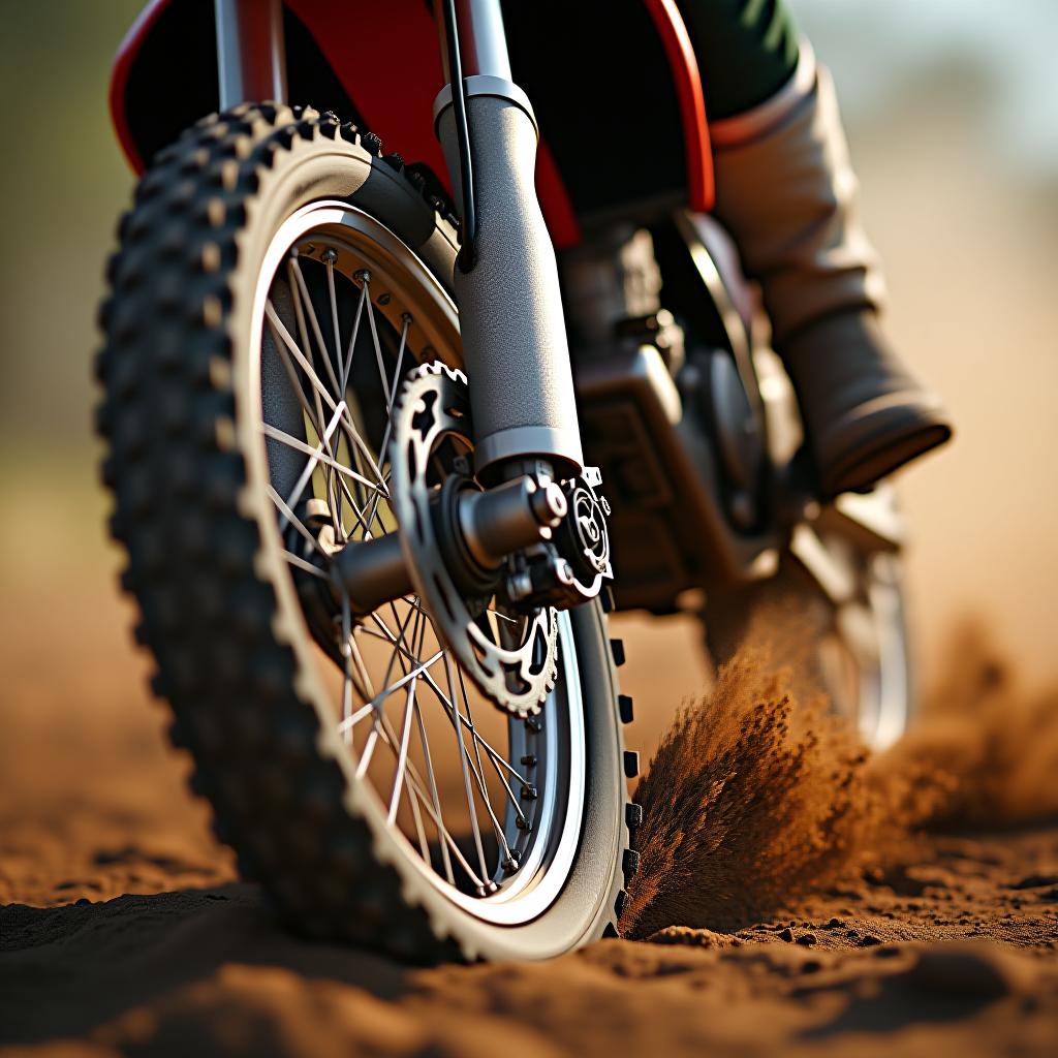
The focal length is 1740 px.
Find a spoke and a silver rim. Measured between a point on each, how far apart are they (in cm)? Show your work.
Spoke: at (315, 395), depth ≈ 130.8 cm
Silver rim: at (394, 657), depth ≈ 130.0 cm
Gap across the image ≈ 20.5 cm
Depth gap = 130.8 - 130.0 = 0.8 cm
Distance = √(gap across the image² + depth gap²) = √(20.5² + 0.8²) = 20.5 cm
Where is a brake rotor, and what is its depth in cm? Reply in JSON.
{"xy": [449, 607], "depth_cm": 121.9}
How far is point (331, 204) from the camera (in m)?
1.279
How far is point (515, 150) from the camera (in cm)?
134.7
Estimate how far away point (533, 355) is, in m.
1.288
